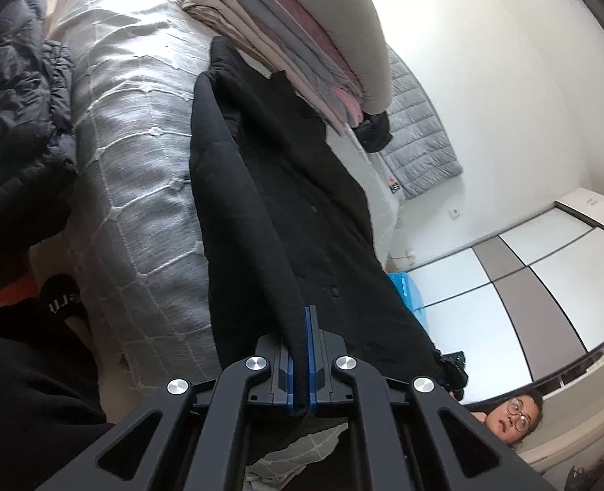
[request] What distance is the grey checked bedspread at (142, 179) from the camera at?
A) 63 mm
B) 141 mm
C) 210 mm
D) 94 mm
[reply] C) 210 mm
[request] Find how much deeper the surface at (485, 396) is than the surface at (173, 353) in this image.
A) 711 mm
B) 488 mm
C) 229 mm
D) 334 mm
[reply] B) 488 mm
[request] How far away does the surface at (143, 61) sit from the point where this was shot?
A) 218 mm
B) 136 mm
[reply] A) 218 mm
